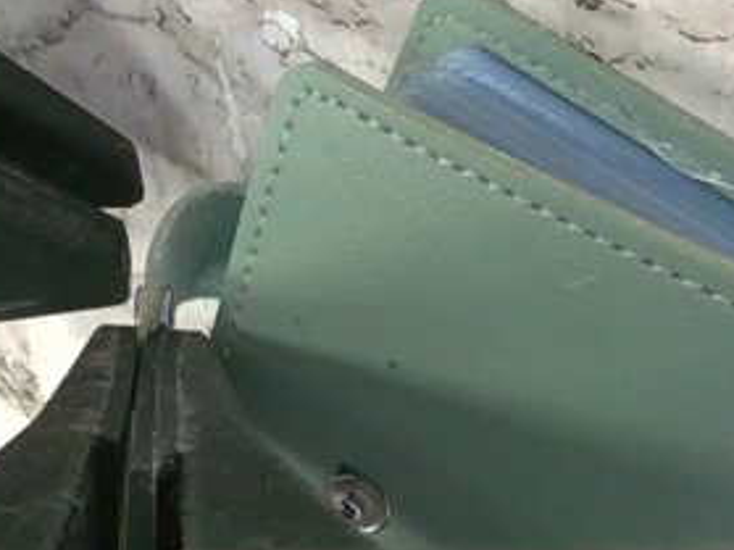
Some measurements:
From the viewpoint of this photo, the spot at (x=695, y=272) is 11.6cm away.
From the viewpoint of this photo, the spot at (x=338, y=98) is 12.6cm away.
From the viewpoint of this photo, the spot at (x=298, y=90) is 12.7cm away.
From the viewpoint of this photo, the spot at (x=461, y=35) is 14.4cm away.
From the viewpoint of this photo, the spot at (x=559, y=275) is 12.2cm away.
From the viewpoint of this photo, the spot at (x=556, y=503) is 13.2cm away.
